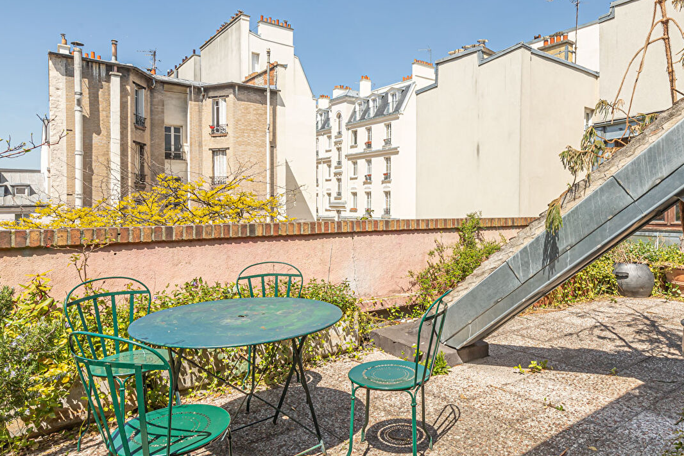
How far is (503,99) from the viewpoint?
14.1m

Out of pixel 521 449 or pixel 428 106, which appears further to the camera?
pixel 428 106

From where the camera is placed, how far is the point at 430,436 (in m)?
3.29

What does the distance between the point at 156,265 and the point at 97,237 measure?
0.60 m

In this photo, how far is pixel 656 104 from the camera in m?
11.9

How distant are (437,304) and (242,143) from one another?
20082 mm

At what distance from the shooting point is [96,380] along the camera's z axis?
379 cm

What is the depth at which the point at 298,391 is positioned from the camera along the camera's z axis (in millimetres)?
4317

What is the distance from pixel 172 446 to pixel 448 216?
15630 millimetres

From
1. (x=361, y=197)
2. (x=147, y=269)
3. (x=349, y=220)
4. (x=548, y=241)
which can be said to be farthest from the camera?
(x=361, y=197)

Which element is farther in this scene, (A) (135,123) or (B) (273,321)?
(A) (135,123)

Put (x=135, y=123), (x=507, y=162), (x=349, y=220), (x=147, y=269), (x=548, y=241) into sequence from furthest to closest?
(x=135, y=123), (x=507, y=162), (x=349, y=220), (x=147, y=269), (x=548, y=241)

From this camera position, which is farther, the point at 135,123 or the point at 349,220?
the point at 135,123

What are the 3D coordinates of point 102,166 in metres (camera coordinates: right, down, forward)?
(-9.41, -2.48, 19.96)

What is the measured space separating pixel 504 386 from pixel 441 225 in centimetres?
336

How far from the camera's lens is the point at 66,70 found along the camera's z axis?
1888cm

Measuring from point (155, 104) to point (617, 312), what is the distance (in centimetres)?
2082

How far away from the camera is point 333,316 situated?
3099 mm

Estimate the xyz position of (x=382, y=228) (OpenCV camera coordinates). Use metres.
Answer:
(0.60, 0.00, 6.56)

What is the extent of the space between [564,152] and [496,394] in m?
2.18

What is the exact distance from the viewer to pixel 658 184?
2946 mm

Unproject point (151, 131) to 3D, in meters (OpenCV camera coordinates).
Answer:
(-8.31, -4.28, 21.83)

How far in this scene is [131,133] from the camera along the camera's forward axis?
20446 mm
